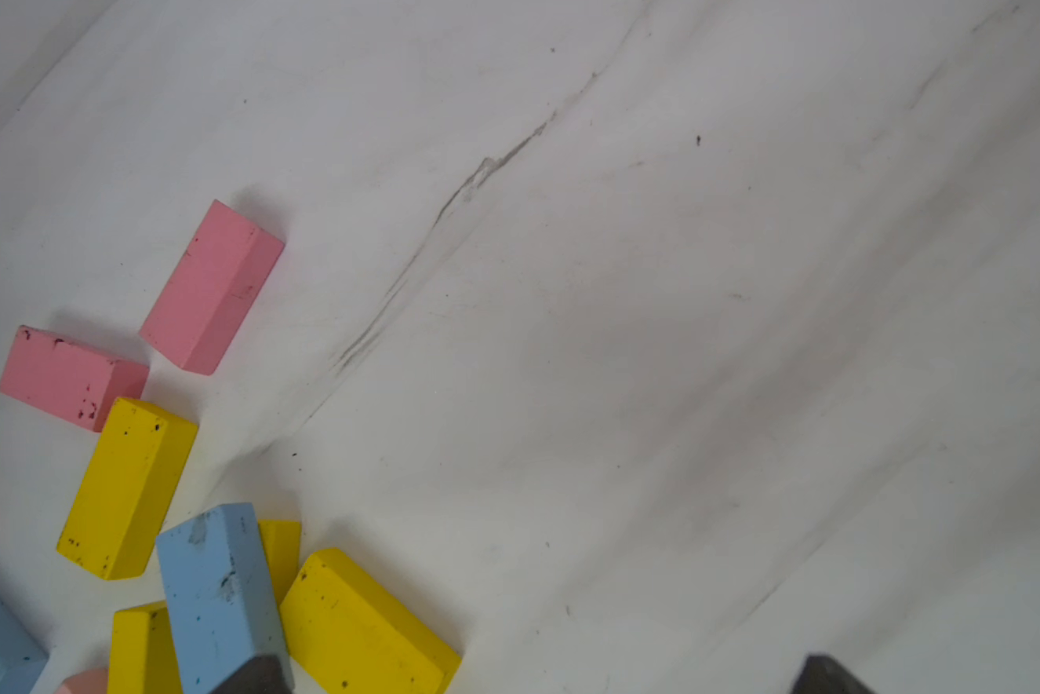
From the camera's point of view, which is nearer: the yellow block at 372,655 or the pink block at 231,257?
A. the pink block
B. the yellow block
B
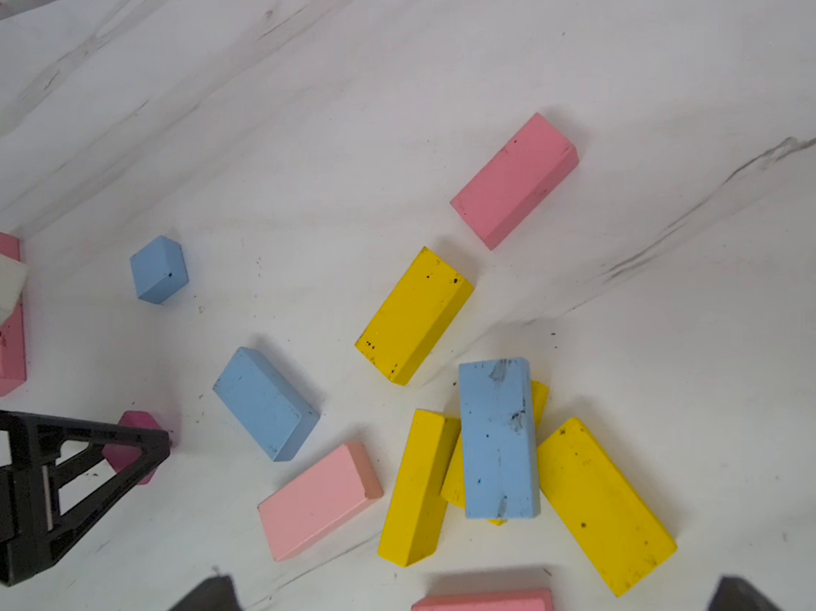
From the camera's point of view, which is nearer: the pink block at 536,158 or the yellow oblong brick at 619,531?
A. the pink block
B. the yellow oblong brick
B
